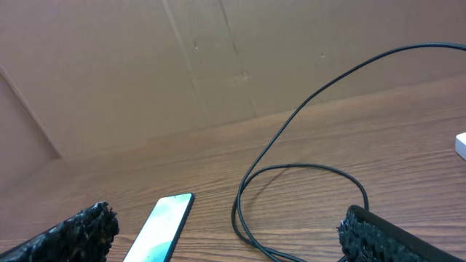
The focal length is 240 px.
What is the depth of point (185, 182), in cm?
48.2
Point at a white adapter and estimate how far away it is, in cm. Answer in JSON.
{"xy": [460, 145], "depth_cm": 30.5}
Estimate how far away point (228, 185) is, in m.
0.422
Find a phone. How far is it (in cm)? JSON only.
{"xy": [153, 247], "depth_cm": 34.0}
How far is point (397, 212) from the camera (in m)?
0.271
